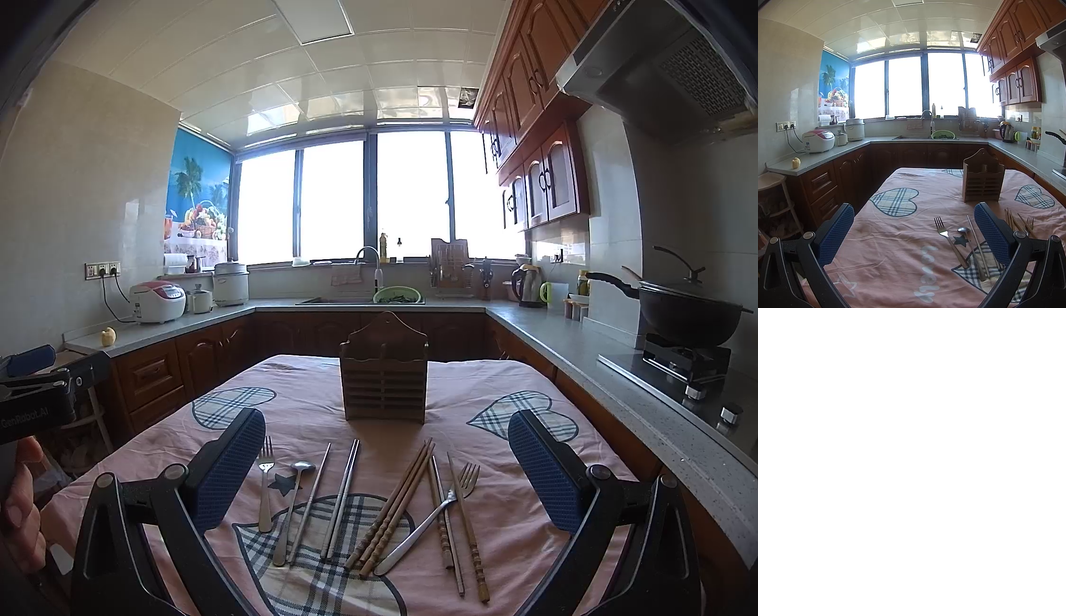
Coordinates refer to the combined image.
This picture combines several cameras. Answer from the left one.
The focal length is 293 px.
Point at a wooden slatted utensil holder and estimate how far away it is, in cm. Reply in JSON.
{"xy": [385, 379], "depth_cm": 47.3}
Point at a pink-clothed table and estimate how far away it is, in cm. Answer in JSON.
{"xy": [307, 407], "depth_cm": 53.4}
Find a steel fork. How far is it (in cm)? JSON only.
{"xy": [266, 483], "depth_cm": 30.9}
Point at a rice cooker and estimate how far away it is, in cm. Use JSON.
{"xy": [157, 301], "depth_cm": 110.5}
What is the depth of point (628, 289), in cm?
55.8
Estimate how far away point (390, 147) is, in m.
2.13
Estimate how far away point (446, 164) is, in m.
2.10
